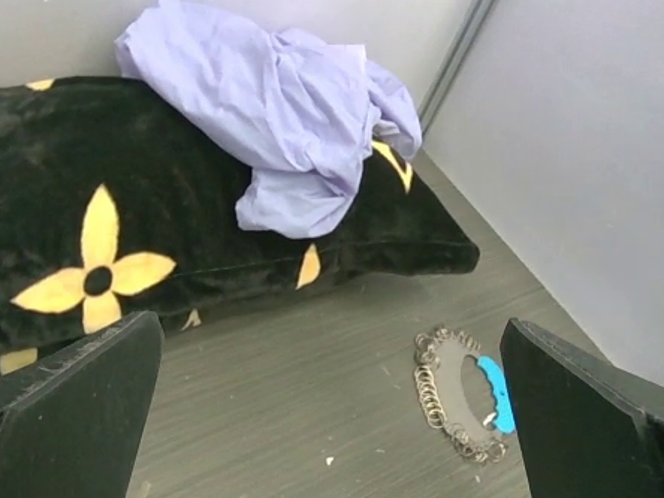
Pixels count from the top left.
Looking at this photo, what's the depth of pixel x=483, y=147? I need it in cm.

Close to 110.7 centimeters.

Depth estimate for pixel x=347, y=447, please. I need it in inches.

Pixel x=347, y=447 sits about 26.3 inches away.

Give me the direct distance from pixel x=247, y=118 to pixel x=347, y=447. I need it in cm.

roughly 38.0 centimeters

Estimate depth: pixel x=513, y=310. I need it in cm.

Around 92.2 centimeters.

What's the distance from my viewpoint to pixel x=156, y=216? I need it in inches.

About 22.4 inches.

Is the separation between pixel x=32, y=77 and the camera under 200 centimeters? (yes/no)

yes

